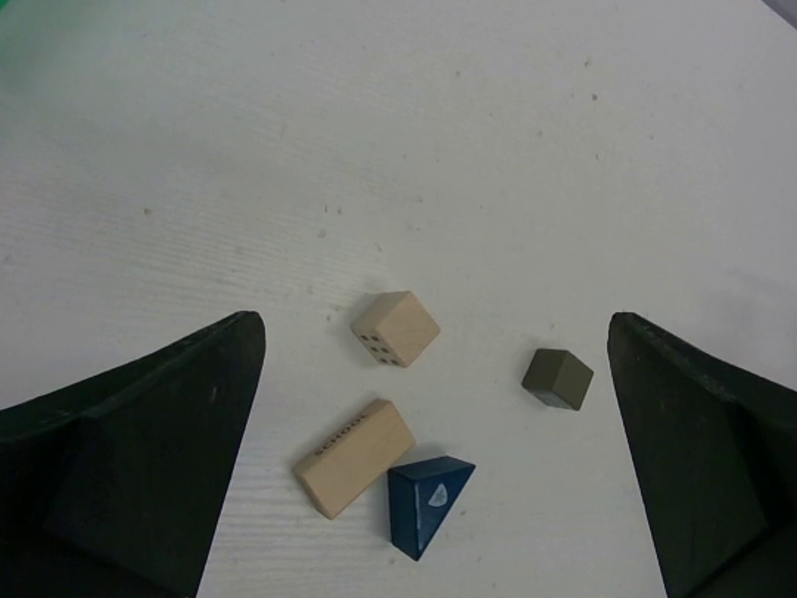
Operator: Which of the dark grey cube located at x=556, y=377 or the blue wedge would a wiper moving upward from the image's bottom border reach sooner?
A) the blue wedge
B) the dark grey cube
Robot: A
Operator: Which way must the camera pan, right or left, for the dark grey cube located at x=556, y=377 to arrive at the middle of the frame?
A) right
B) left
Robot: A
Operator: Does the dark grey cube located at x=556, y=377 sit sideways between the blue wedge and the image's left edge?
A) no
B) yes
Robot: A
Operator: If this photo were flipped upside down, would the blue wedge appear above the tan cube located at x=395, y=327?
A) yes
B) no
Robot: A
